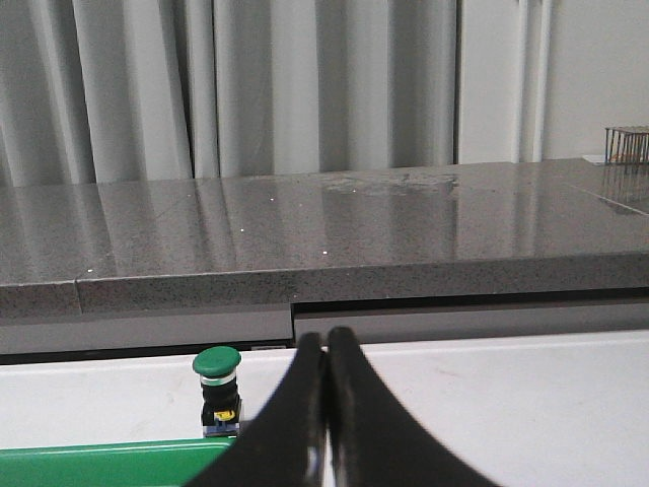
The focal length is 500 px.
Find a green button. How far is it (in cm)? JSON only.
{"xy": [218, 386], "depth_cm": 39.7}
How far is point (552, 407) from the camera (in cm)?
44.2
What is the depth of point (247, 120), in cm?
111.7
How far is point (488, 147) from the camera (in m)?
1.127
